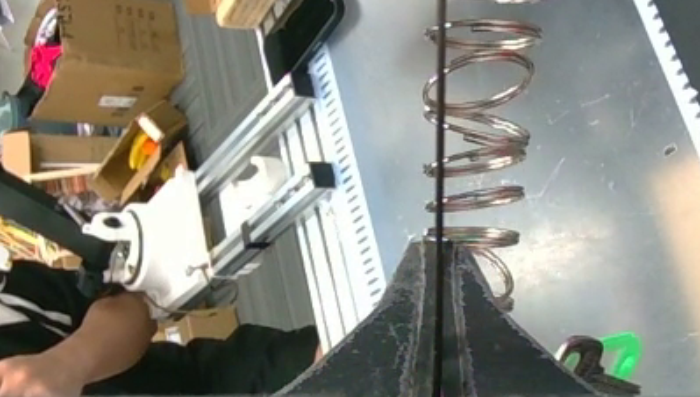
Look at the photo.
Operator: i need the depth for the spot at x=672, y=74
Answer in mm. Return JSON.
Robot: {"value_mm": 479}
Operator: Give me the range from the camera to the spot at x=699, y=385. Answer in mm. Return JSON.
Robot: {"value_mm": 462}
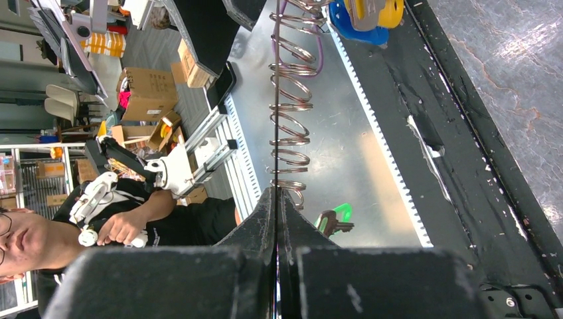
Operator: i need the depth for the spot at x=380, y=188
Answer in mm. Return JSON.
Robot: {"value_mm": 481}
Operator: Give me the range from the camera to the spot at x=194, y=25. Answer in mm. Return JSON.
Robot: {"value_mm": 158}
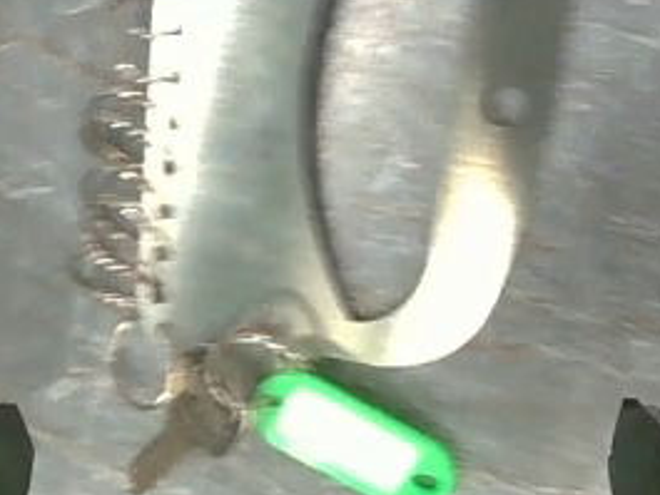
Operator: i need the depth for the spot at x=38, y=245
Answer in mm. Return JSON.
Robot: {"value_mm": 263}
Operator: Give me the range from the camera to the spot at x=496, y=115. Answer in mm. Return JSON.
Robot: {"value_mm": 223}
